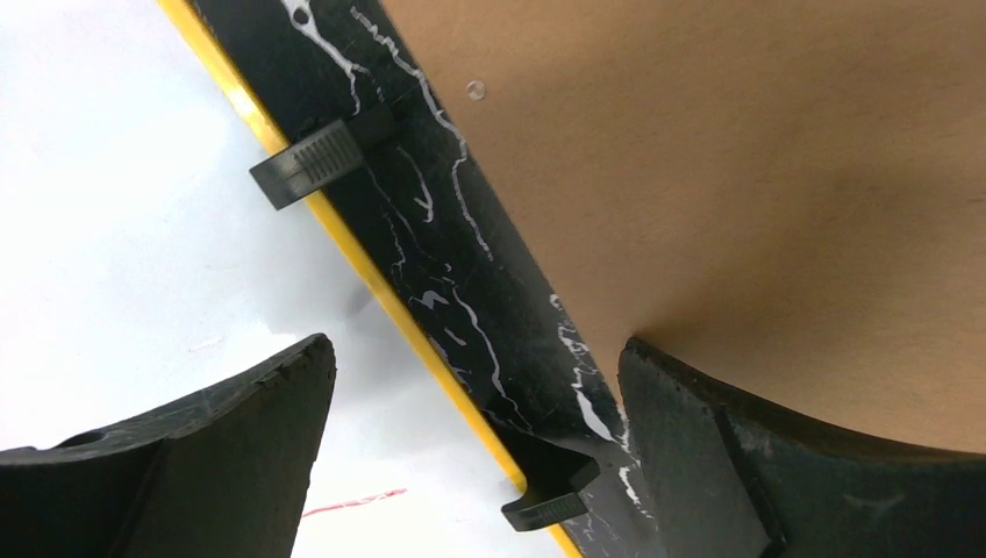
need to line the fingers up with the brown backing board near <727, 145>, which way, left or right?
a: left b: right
b: right
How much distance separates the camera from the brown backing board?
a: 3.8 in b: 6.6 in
a: 3.8 in
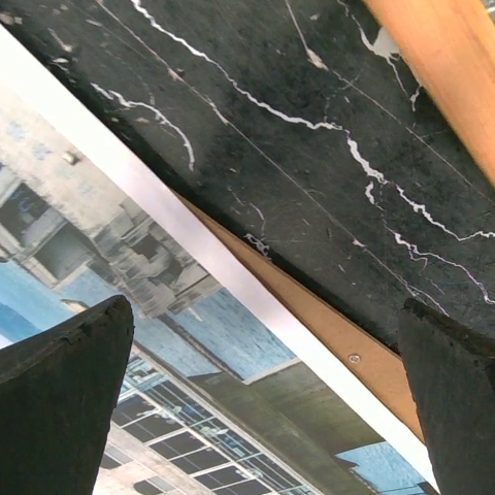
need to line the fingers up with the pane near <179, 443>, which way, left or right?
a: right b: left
b: left
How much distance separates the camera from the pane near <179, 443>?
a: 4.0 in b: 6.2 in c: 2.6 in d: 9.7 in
d: 9.7 in
